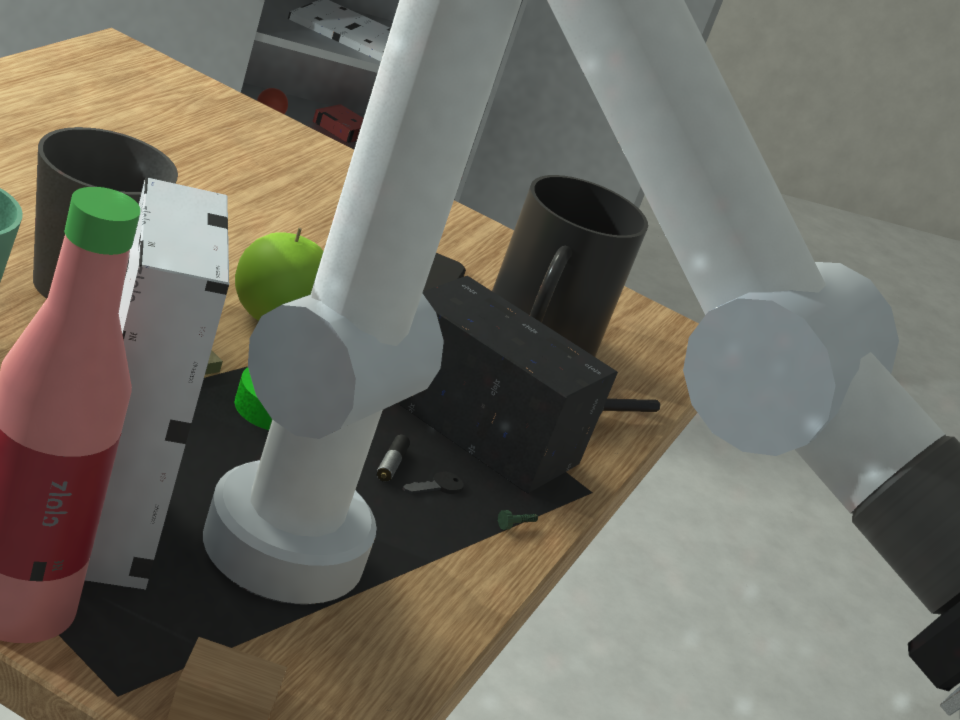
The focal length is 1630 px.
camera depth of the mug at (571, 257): 117 cm
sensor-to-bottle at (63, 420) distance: 74 cm
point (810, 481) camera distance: 289 cm
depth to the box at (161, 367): 79 cm
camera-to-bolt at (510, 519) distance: 101 cm
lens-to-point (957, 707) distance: 66 cm
